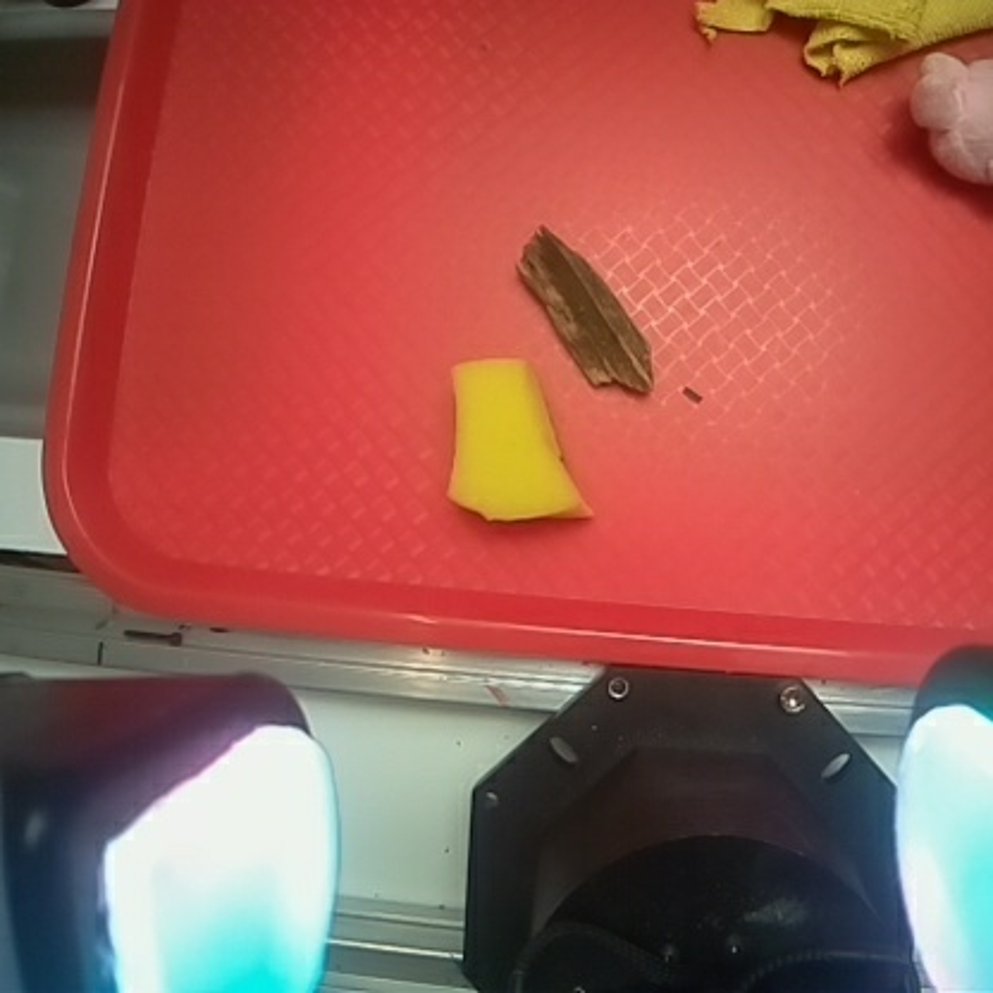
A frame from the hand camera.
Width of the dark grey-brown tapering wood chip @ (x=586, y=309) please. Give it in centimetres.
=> Approx. 2.4 cm.
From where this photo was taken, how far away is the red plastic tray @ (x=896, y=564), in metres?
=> Approx. 0.280 m.
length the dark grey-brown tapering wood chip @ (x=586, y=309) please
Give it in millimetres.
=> Approx. 67 mm.
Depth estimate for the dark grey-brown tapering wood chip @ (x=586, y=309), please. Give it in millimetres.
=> Approx. 274 mm.
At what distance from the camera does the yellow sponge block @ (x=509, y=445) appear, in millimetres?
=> Approx. 257 mm.
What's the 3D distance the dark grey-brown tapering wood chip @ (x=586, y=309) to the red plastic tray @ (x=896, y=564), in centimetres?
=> Approx. 14.3 cm.
